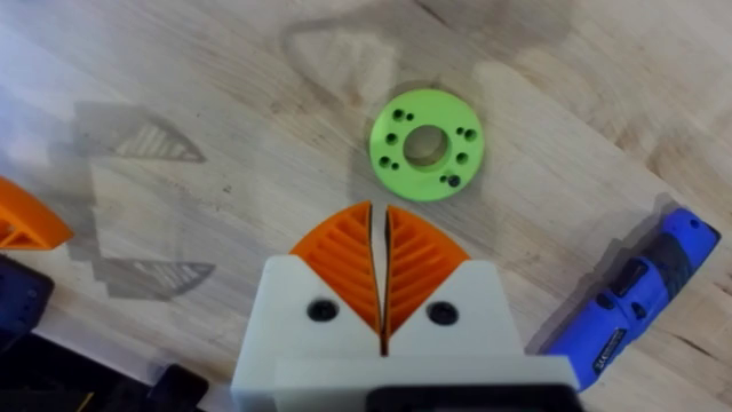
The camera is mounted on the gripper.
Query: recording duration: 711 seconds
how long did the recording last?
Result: the recording lasted 711 seconds.
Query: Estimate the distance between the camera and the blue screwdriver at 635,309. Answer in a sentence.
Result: It's about 352 mm away.
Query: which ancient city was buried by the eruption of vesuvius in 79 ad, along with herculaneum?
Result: pompeii
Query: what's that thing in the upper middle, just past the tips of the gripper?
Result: it's a flat lime green ring with a big center hole and several smaller holes around it.
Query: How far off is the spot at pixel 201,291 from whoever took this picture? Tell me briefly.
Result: Somewhere near 391 mm.
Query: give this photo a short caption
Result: orange-fingered gripper over a wooden table
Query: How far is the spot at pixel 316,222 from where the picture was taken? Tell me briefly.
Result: Approximately 365 mm.
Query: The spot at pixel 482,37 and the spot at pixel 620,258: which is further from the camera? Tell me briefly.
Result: the spot at pixel 620,258
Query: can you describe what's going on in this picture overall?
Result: a white gripper with two orange ribbed fingers is pointing at a pale wooden surface. there's a bright green ring with holes in it and a blue handheld tool lying on the wood. part of another orange piece and some dark equipment show up on the left side, and soft shadows fall across the table.
